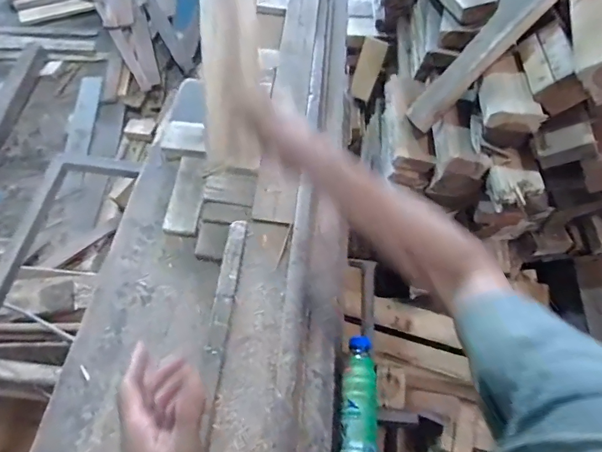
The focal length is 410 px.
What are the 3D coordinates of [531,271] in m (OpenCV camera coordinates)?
(0.634, 0.126, 1.116)

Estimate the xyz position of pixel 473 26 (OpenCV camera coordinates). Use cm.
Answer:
(34.8, -40.3, 81.9)

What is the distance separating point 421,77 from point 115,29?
1.975m

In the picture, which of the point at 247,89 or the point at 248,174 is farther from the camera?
the point at 248,174

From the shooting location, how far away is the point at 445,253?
44.9cm

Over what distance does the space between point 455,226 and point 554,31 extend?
55.4cm

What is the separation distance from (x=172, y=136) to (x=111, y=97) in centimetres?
128.8

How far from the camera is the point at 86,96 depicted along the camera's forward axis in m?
2.039

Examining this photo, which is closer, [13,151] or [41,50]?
[13,151]

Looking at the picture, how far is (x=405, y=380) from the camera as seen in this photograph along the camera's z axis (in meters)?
1.028

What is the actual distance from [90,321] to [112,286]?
7.5cm

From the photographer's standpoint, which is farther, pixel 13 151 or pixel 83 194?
pixel 13 151

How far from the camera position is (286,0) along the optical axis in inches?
48.62

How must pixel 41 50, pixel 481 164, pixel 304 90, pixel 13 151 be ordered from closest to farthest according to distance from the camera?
pixel 481 164, pixel 304 90, pixel 13 151, pixel 41 50

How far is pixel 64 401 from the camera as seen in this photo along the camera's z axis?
2.282ft

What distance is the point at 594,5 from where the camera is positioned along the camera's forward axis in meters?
0.699

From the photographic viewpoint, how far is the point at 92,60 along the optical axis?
7.108 ft

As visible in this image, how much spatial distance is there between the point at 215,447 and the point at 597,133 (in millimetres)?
864

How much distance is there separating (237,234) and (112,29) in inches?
80.03

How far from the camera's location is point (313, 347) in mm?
709

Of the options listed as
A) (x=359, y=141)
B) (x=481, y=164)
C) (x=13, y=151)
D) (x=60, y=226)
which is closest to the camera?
(x=481, y=164)

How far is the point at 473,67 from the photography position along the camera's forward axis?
75.4 centimetres

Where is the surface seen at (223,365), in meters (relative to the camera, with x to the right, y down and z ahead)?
(-0.136, 0.246, 0.714)
